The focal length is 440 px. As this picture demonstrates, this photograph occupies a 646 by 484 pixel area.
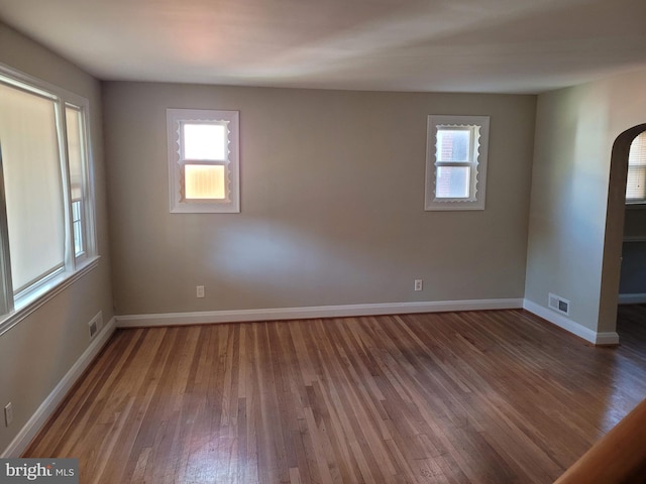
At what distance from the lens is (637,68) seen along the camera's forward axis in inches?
139

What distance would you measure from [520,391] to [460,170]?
100 inches

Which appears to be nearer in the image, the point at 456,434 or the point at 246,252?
the point at 456,434

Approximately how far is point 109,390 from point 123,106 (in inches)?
103

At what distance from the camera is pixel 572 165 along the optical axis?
4.41m

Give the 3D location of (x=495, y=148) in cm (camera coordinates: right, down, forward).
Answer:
(191, -104, 492)

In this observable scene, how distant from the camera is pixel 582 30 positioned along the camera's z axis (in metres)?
2.51

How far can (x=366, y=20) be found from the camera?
236 cm

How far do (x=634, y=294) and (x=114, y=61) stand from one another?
6.18 metres

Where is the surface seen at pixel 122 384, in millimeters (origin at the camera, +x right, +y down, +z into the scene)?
(-1519, 1083, 3354)

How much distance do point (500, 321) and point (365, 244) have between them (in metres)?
1.69

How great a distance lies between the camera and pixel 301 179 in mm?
4621

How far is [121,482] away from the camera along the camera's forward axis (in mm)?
2301

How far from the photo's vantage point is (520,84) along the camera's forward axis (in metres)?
4.22

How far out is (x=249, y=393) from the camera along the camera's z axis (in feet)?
10.6

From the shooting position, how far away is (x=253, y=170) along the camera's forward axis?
452cm

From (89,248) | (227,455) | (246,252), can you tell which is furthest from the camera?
(246,252)

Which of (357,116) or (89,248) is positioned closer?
(89,248)

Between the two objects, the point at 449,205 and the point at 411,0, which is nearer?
the point at 411,0

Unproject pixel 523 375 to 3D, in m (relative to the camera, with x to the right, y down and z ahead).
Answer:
(1.61, 1.08, 3.56)

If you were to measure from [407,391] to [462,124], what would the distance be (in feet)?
9.87

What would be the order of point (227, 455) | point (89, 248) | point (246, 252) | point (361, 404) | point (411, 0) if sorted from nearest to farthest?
1. point (411, 0)
2. point (227, 455)
3. point (361, 404)
4. point (89, 248)
5. point (246, 252)

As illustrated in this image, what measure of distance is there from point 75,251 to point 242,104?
6.79 ft
